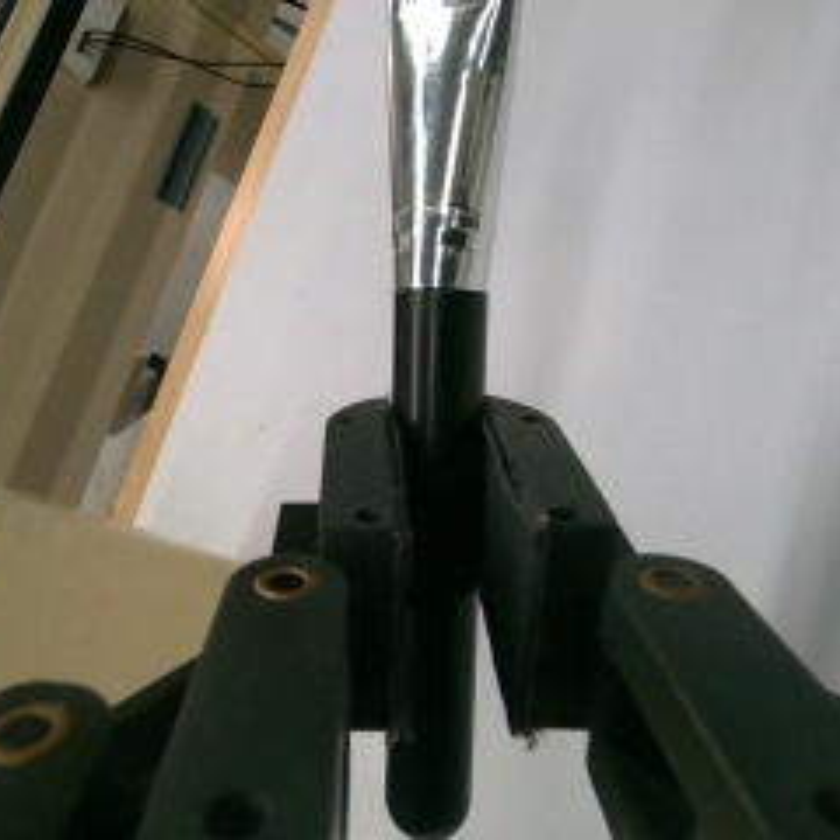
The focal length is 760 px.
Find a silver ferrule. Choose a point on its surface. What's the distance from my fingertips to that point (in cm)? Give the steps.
Where the fingertips would meet: at (423, 468), depth ≈ 11.4 cm
Silver ferrule: at (467, 43), depth ≈ 7.9 cm
Forward = object depth - fingertip depth = 7.9 - 11.4 = -3.5 cm
Right of the fingertips ≈ 0.2 cm
Down from the fingertips ≈ -4.6 cm
Straight-line distance = √(forward² + right² + down²) = √((-3.5)² + 0.2² + (-4.6)²) = 5.8 cm
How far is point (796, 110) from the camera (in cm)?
17.8
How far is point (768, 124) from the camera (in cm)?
18.3
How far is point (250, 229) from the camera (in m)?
0.415
